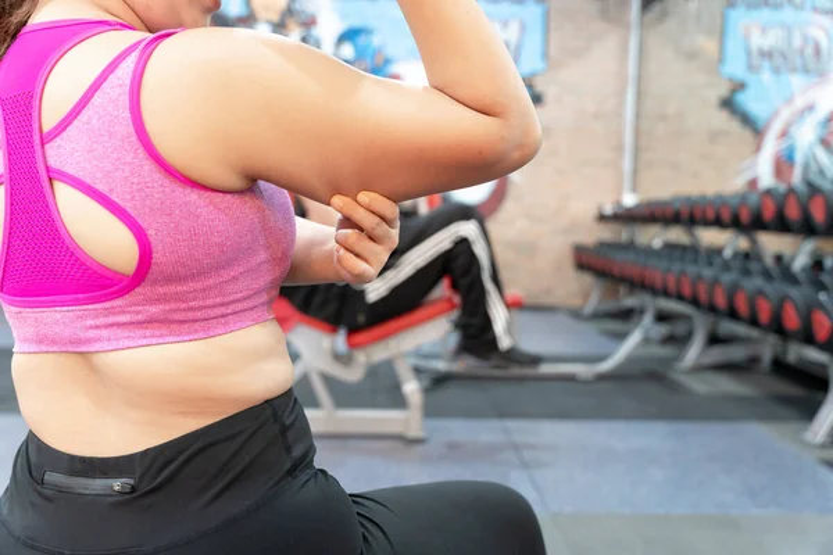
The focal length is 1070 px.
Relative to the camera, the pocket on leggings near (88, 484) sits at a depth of 108.9 centimeters.
